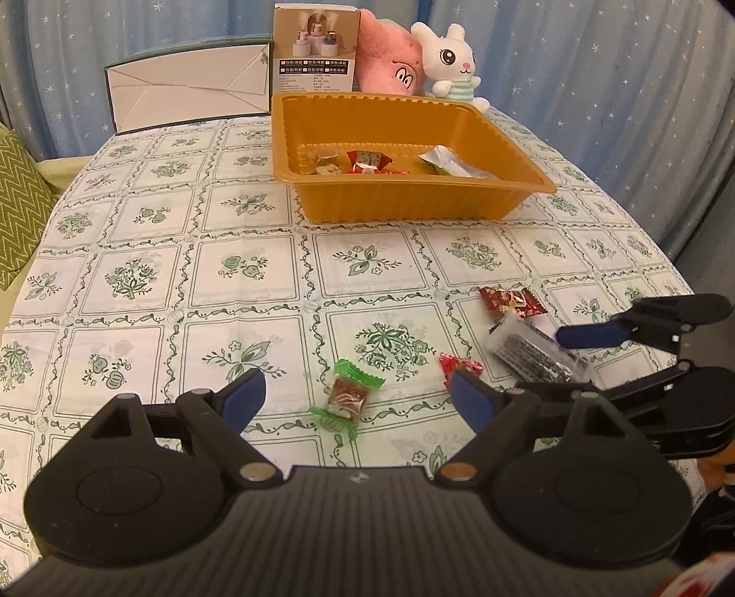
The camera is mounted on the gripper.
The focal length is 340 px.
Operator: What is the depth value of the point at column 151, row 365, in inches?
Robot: 7.6 in.
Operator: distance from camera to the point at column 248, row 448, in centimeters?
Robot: 6.8 cm.
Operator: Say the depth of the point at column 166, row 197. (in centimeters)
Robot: 31.0 cm.
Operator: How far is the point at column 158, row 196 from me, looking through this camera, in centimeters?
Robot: 30.9 cm.
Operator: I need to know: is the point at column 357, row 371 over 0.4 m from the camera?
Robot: No.
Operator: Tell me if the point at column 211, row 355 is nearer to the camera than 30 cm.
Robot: Yes.
